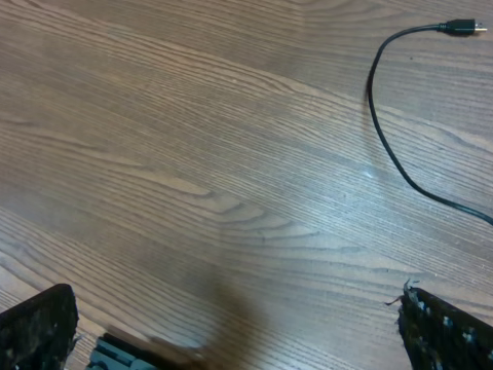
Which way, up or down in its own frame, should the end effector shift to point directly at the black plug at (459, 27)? In the gripper's own frame, the vertical direction toward the black plug at (459, 27) is up.
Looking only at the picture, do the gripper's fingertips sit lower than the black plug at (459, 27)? Yes.
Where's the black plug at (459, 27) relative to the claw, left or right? Compared with the jaws, the black plug at (459, 27) is off to the right.
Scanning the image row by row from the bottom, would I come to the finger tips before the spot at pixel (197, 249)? Yes.
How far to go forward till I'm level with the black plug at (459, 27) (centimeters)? The forward distance from the fingertips along the gripper's axis to the black plug at (459, 27) is 35 cm.
